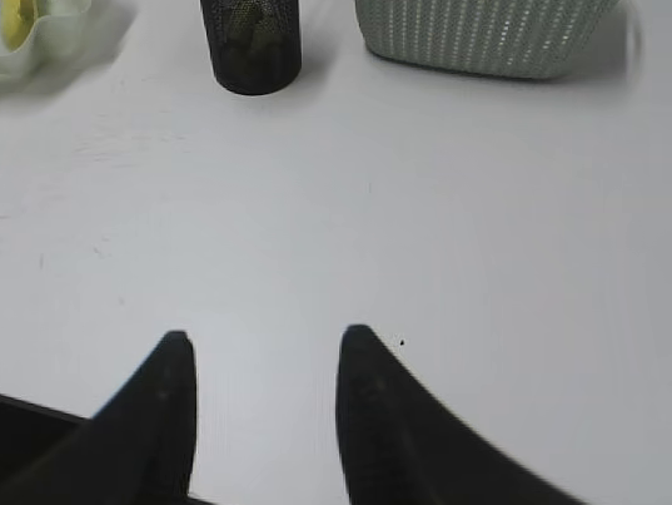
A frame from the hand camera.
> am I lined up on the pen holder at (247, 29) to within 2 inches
Yes.
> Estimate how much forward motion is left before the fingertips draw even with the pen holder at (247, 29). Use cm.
38.7 centimetres.
